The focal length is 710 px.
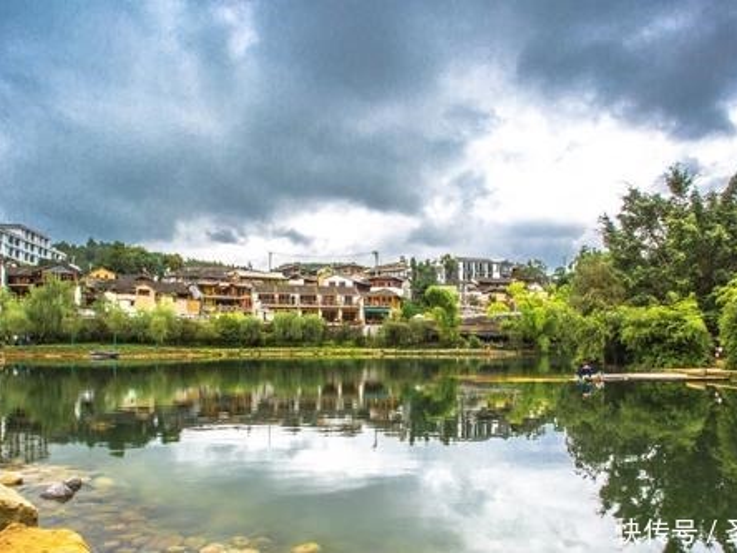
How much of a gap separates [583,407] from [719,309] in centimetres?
2524

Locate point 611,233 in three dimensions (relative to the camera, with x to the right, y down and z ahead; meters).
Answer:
(19.21, -3.41, 57.27)

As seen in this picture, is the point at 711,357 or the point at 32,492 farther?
the point at 711,357

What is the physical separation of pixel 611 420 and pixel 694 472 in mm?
8255

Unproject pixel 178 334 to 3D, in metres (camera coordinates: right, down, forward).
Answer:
(-18.66, 5.71, 69.51)

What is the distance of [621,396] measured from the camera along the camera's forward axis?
3148 cm

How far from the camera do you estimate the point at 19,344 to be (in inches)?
2512

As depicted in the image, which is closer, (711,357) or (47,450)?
(47,450)

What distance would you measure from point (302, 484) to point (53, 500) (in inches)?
201

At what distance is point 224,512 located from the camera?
13242 millimetres

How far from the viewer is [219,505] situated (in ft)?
45.0

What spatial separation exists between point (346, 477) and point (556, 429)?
959cm

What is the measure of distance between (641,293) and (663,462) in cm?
3778

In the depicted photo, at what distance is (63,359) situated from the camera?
196ft

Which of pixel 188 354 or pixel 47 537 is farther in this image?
pixel 188 354

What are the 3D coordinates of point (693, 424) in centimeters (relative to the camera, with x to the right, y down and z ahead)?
(1040, 474, 2332)

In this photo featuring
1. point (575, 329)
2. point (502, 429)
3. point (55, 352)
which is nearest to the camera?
point (502, 429)

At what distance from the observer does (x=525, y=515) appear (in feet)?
43.6

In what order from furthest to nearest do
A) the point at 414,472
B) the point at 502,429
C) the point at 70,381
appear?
the point at 70,381 > the point at 502,429 > the point at 414,472

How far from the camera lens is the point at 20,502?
11.1 metres

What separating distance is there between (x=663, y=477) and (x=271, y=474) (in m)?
8.80

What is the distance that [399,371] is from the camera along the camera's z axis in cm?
5123

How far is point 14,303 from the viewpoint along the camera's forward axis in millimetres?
64950
